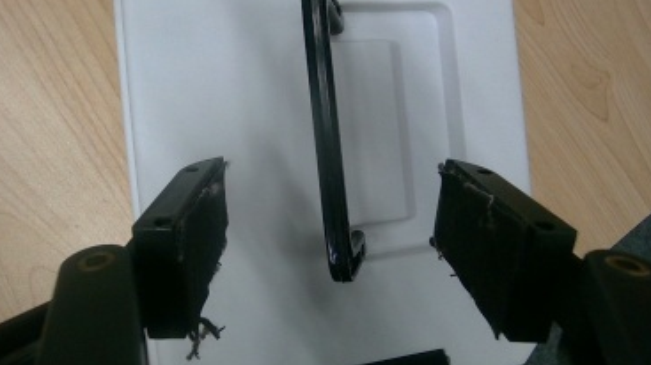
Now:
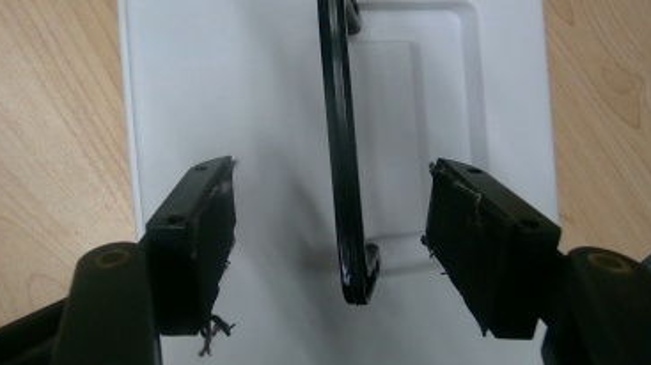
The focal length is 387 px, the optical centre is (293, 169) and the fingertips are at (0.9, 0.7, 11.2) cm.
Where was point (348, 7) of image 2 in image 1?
[330, 9]
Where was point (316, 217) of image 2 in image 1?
[304, 204]
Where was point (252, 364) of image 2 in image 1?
[246, 353]
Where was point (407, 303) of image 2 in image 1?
[391, 285]
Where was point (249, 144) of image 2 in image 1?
[241, 144]
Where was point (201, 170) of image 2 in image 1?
[192, 172]
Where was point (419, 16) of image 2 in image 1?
[398, 17]
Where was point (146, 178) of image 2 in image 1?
[143, 173]
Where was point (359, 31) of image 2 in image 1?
[341, 31]
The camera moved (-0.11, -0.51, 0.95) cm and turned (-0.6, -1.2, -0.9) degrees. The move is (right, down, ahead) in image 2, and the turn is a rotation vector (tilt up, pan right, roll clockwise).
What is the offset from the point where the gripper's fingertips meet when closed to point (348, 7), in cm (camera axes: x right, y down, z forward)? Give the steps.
Match in image 1: (330, 9)
Lens distortion: small
Corrected for the turn = (330, 9) rotated by (0.6, 1.2, 0.9) degrees = (341, 5)
Parallax in x = 341 - 348 = -7 px, too small to triangulate
Depth ≈ 13.1 cm
Right of the camera = (x - centre x) × depth / focal length = (348 - 293) × 13.1 / 387 = 1.9 cm
Down from the camera = (y - centre y) × depth / focal length = (7 - 169) × 13.1 / 387 = -5.5 cm
From the fingertips = (right, down, depth) - fingertips = (1.9, -5.5, 13.1) - (0.9, 0.7, 11.2) = (1.0, -6.2, 1.9) cm
Between the fingers? no
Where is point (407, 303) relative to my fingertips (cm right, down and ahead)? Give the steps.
Match in image 1: (391, 285)
Lens distortion: small
Corrected for the turn = (391, 285) rotated by (0.6, 1.2, 0.9) degrees = (398, 283)
Parallax in y = 283 - 303 = -20 px
Pixels from centre = 283 - 169 = 114 px
Depth = (focal length × move down - pixels from centre × move ahead) / parallax = (387 × (-0.51) - 114 × 0.95) / (-20) = (-197.37 - 108.3) / (-20) = -305.67 / (-20) = 15.3 cm
Right of the camera = (x - centre x) × depth / focal length = (407 - 293) × 15.3 / 387 = 4.5 cm
Down from the camera = (y - centre y) × depth / focal length = (303 - 169) × 15.3 / 387 = 5.3 cm
From the fingertips = (right, down, depth) - fingertips = (4.5, 5.3, 15.3) - (0.9, 0.7, 11.2) = (3.6, 4.6, 4.1) cm
Between the fingers? no
